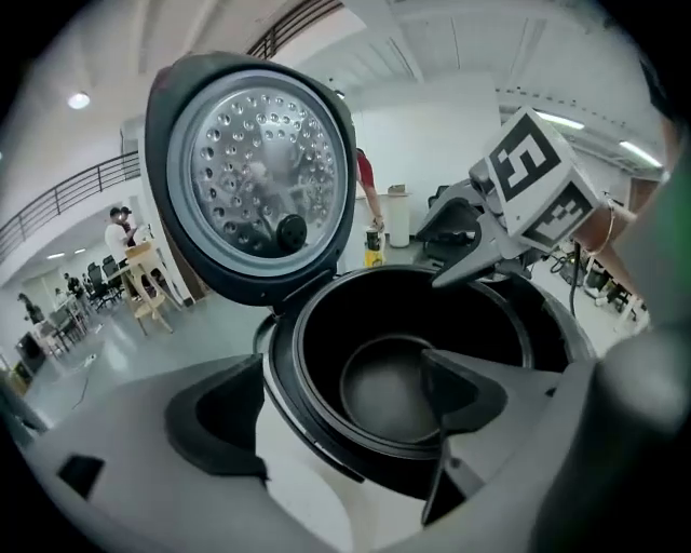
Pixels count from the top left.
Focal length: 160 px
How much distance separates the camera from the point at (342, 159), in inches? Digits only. 8.7
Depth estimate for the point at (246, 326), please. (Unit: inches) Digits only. 47.6
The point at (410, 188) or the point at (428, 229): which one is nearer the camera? point at (428, 229)
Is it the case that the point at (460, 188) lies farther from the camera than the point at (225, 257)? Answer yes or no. yes
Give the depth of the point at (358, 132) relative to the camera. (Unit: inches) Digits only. 82.8
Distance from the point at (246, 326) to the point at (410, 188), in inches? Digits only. 105.4
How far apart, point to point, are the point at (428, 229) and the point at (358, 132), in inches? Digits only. 114.6
